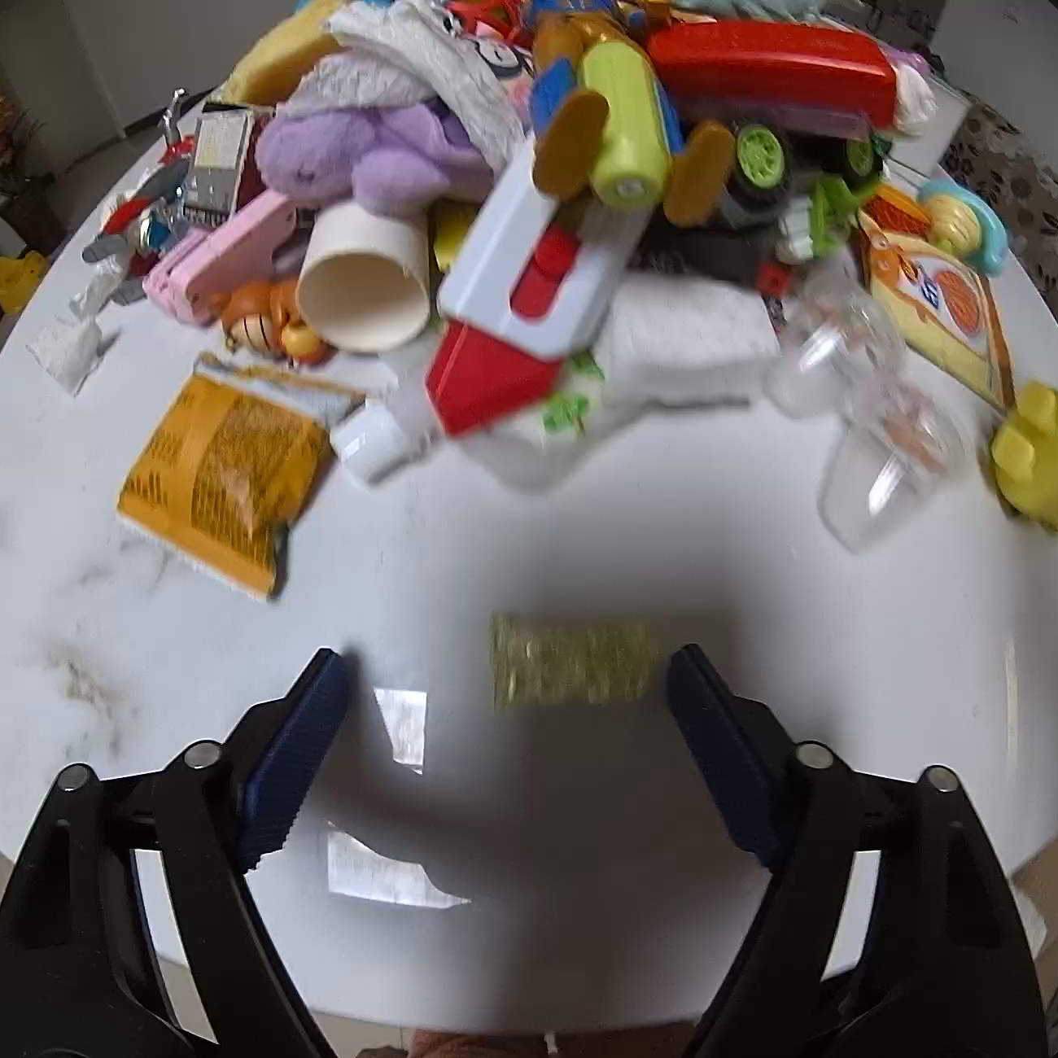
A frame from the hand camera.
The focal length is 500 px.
Is there an orange snack packet in this image? Reply YES or NO.
YES
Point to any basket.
This photo doesn't show any basket.
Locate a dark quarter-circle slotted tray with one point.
This image doesn't seem to have a dark quarter-circle slotted tray in it.
Can u tell how long the small yellow-green wrapper is
Report lengths in inches. Answer in a sentence.
Based on the photo, the length of the small yellow-green wrapper is estimated at 1.6 inches.
